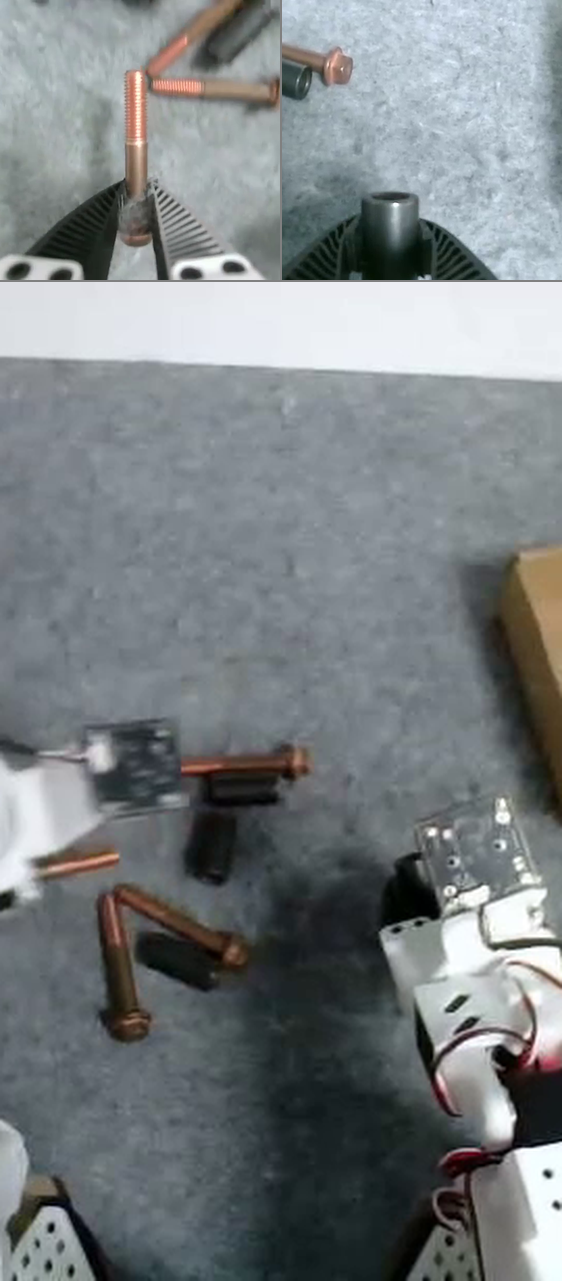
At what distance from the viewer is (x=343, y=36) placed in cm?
20.4

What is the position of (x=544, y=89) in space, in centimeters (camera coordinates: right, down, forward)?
(7.0, -2.9, 21.0)

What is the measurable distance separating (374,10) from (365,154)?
0.317 feet

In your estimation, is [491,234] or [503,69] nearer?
[491,234]

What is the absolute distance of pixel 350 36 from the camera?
20.5cm

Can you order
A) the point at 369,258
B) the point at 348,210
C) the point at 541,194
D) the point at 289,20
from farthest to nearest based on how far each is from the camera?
the point at 289,20, the point at 541,194, the point at 348,210, the point at 369,258

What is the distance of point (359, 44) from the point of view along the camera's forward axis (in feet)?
0.666

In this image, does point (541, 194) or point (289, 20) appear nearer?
point (541, 194)

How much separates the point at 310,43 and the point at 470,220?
0.418 ft

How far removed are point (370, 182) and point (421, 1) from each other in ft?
0.415

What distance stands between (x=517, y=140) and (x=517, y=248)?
0.057 meters

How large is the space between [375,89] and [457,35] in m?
0.065

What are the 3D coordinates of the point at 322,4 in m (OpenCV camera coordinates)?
(-0.059, -0.079, 0.213)

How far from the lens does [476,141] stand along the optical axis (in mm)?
185

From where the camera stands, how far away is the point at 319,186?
0.159 metres

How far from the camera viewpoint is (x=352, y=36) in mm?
206

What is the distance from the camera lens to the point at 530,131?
0.636ft

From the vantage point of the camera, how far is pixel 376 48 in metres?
0.204

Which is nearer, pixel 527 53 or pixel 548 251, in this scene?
pixel 548 251

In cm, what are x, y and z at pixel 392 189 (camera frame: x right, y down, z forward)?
(-1.4, 2.3, 16.4)

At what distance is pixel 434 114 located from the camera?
0.189 m

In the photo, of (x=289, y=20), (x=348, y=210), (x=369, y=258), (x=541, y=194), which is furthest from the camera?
(x=289, y=20)
